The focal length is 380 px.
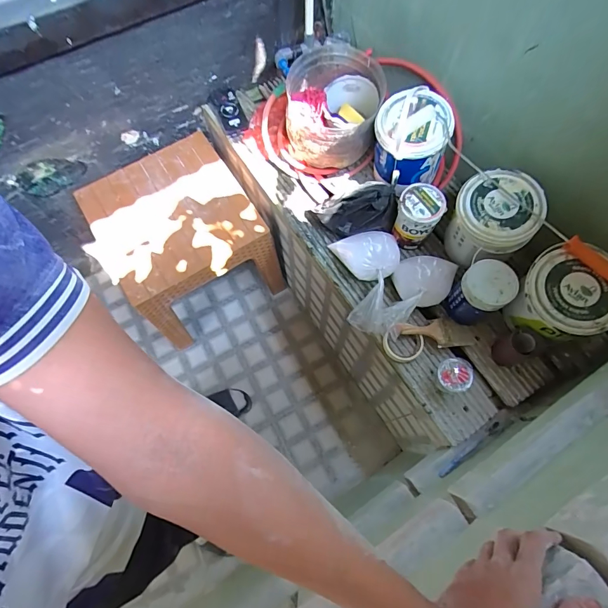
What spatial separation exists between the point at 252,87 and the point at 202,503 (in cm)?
125.8

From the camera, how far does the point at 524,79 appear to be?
78.5 cm

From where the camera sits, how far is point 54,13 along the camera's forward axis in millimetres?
771

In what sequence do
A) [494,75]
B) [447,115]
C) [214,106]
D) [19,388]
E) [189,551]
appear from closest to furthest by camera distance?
[19,388] → [494,75] → [447,115] → [214,106] → [189,551]

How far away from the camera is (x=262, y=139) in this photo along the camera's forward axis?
3.679 ft

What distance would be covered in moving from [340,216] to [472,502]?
0.696m

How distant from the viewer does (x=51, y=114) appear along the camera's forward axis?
37.83 inches

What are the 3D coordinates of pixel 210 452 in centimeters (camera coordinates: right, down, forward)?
(-6.3, 9.9, 25.6)

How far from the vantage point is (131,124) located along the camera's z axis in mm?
1102

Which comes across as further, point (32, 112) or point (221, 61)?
point (221, 61)

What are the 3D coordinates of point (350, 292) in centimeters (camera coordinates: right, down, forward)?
(12.2, -2.9, 101.5)

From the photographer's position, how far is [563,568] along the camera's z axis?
0.328 meters

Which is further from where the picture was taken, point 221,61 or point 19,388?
point 221,61

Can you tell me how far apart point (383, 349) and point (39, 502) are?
0.748 m

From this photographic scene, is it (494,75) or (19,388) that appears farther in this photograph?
(494,75)

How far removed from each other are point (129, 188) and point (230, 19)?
54.6 cm

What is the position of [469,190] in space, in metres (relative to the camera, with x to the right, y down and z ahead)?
(0.371, -0.253, 0.856)

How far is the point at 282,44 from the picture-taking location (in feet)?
3.763

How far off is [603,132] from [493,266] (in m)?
0.330

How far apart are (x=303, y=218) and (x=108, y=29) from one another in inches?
23.98

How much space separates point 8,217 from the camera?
0.227m

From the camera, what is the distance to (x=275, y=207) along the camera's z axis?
44.29 inches

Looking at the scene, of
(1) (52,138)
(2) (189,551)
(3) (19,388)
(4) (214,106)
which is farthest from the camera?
(2) (189,551)
